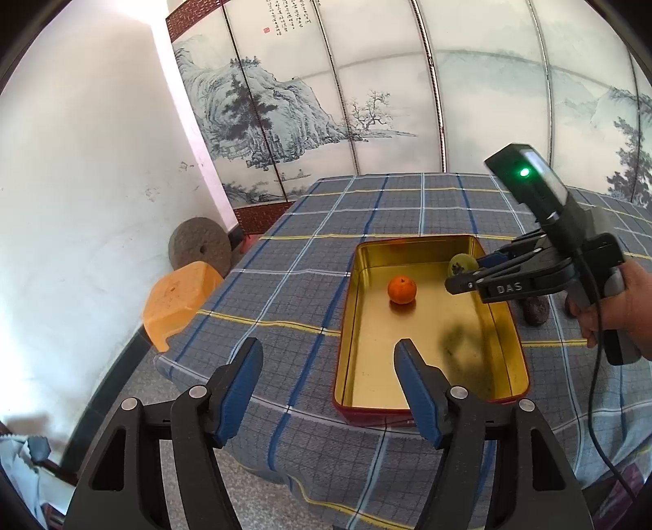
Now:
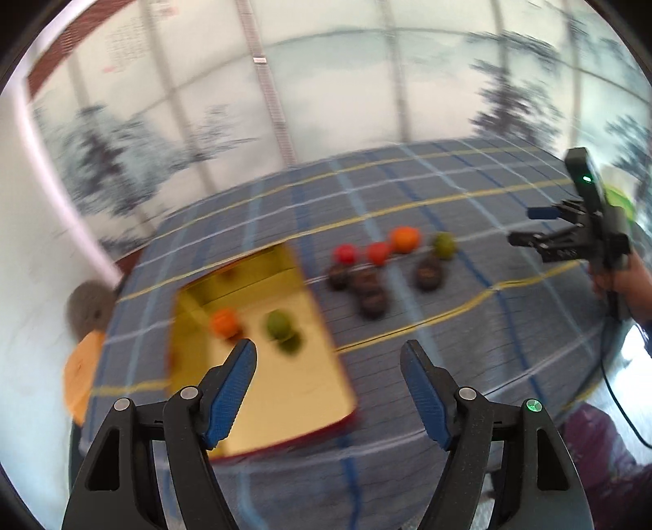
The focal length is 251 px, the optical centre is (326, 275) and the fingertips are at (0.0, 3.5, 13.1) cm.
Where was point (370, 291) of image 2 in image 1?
[541, 302]
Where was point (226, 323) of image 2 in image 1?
[407, 289]
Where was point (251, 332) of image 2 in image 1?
[420, 306]
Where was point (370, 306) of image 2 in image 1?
[538, 314]
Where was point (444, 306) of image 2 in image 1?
[582, 334]
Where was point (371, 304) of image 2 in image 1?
[539, 313]
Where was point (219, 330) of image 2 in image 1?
[395, 294]
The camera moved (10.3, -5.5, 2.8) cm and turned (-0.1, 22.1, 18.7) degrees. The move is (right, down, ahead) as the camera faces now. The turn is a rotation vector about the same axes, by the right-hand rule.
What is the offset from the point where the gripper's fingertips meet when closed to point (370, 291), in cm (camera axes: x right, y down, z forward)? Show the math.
Match in image 1: (541, 302)
Lens distortion: too large to triangulate
Estimated depth ~ 27.3 cm
Right of the camera = (x - centre x) * depth / focal length = (370 - 326) * 27.3 / 251 = 4.8 cm
Down from the camera = (y - centre y) * depth / focal length = (291 - 275) * 27.3 / 251 = 1.7 cm
From the fingertips = (right, down, depth) - fingertips = (4.8, 1.7, 27.3) - (0.0, 3.5, 13.1) = (4.8, -1.8, 14.2) cm
Between the fingers? no
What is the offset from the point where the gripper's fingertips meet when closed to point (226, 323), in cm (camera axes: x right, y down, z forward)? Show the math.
Match in image 1: (407, 289)
Lens distortion: too large to triangulate
Estimated depth ~ 28.0 cm
Right of the camera ~ -12.0 cm
Down from the camera ~ 5.8 cm
From the fingertips = (right, down, depth) - fingertips = (-12.0, 5.8, 28.0) - (0.0, 3.5, 13.1) = (-12.0, 2.3, 14.9) cm
Between the fingers? no
